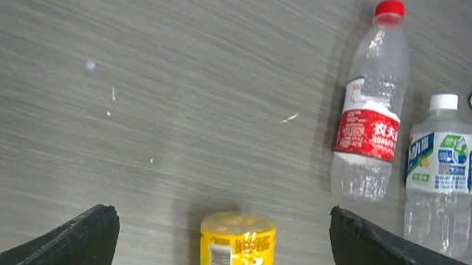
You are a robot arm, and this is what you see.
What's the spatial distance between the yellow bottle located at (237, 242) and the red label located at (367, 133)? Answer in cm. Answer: It's about 18.5 cm.
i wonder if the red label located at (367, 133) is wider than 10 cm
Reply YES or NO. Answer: NO
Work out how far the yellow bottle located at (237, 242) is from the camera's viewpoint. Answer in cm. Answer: About 30.1 cm from the camera.
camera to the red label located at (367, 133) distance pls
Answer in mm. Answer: Looks like 379 mm.
